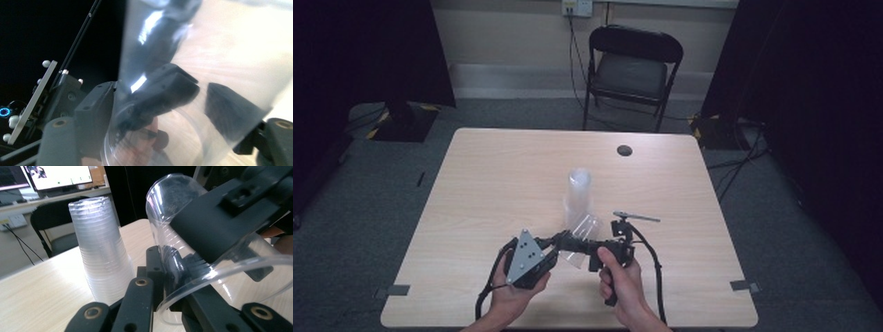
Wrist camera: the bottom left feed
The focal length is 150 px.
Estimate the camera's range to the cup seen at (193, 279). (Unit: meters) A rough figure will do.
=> Approximately 0.07 meters.
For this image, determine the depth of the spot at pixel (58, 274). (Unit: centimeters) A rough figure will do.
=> Approximately 39 centimeters.
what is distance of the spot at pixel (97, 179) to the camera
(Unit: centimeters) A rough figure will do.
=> Approximately 183 centimeters.
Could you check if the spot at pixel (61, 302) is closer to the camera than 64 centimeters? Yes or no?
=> Yes.
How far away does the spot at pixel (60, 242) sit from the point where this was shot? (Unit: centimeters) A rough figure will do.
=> Approximately 122 centimeters.
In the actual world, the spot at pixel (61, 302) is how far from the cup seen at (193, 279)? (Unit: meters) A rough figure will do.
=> Approximately 0.32 meters.
